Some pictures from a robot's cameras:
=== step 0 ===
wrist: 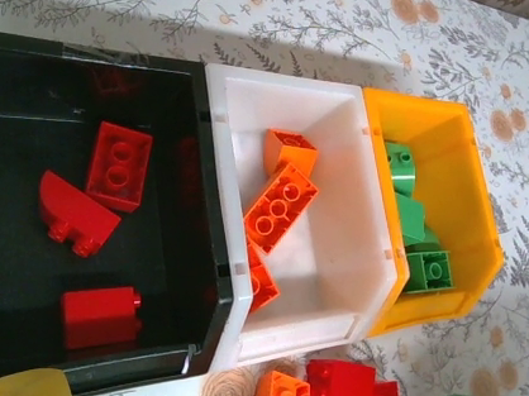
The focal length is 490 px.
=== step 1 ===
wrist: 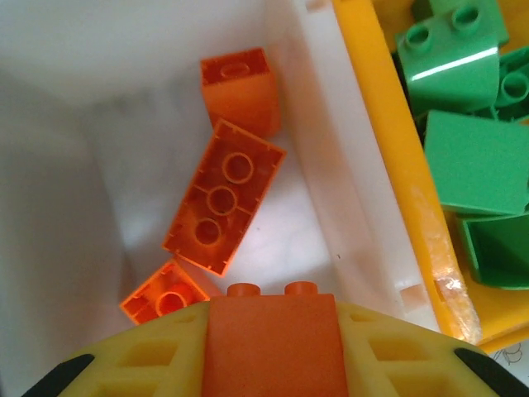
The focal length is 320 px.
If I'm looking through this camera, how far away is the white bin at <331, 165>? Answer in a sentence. Relative to the camera, the white bin at <331, 165> sits at a depth of 4.4in.
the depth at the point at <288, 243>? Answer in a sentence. In this image, the depth of the point at <288, 243> is roughly 6.5in.
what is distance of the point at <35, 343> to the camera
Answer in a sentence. The range from the camera to the point at <35, 343> is 3.5in.
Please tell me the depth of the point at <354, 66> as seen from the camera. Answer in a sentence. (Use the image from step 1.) The distance from the camera to the point at <354, 66> comes out to 3.5in.
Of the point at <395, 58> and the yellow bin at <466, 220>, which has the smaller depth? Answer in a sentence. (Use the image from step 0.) Depth-wise, of the point at <395, 58> and the yellow bin at <466, 220>, the nearer is the yellow bin at <466, 220>.
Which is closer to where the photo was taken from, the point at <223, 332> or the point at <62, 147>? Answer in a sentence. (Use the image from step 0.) From the camera's viewpoint, the closer of the point at <223, 332> and the point at <62, 147> is the point at <223, 332>.
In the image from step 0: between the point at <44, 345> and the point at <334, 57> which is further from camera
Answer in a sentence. Between the point at <44, 345> and the point at <334, 57>, the greater distance from the camera belongs to the point at <334, 57>.
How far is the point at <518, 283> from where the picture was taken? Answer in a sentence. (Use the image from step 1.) Seen from the camera, the point at <518, 283> lies at a depth of 5.2in.
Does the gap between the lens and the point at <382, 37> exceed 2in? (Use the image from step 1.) Yes.
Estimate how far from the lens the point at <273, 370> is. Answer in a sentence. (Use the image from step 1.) The z-distance from the camera to the point at <273, 370> is 2.6in.
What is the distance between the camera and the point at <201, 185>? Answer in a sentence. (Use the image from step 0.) The z-distance from the camera to the point at <201, 185> is 11.0in.
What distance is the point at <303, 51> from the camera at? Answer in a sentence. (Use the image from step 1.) The scene depth at the point at <303, 51> is 3.9in.
